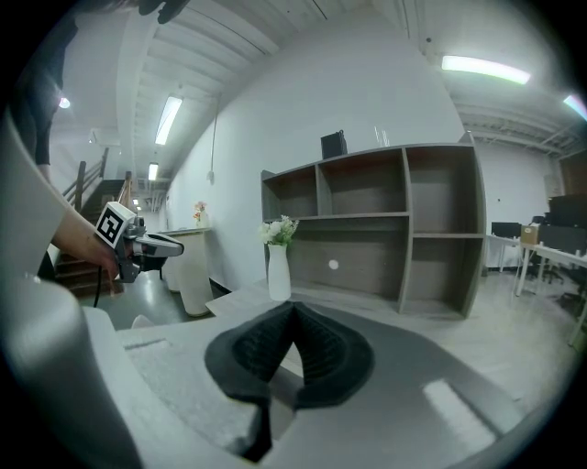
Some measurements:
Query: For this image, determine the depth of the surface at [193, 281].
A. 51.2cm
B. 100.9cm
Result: B
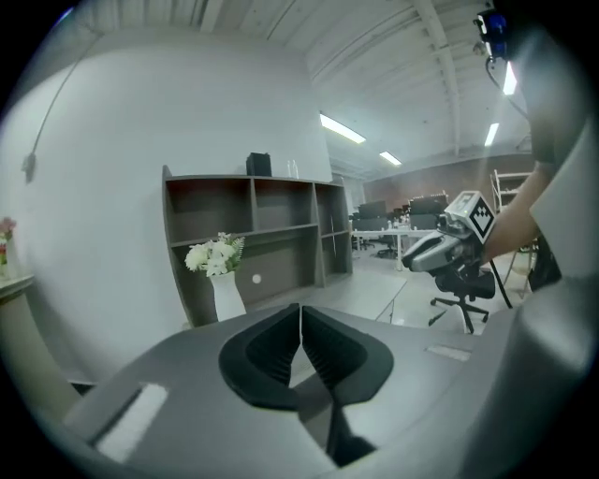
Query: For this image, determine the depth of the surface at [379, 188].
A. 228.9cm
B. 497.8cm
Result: B
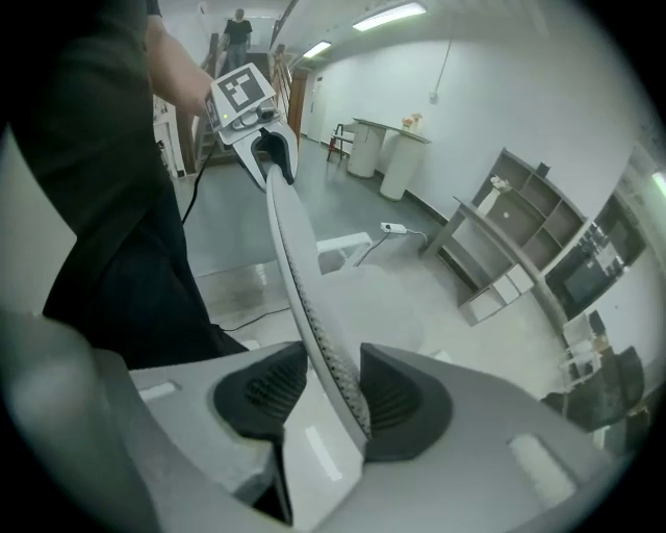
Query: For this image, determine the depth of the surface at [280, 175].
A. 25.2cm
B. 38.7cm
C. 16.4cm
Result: A
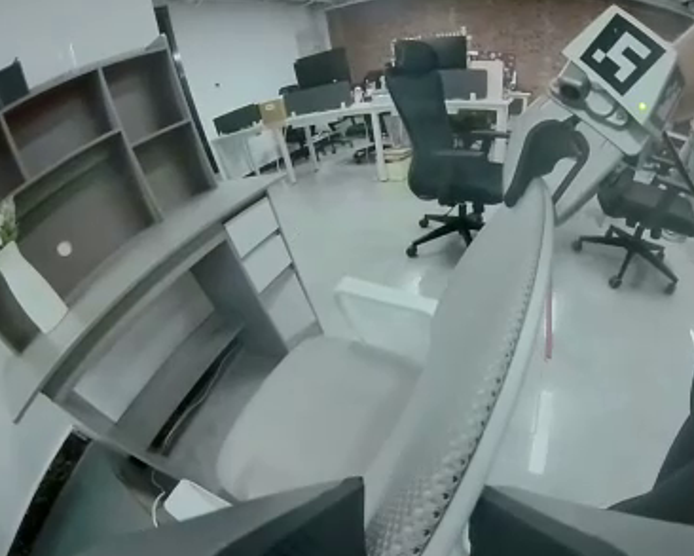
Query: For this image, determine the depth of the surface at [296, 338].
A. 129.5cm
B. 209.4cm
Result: A
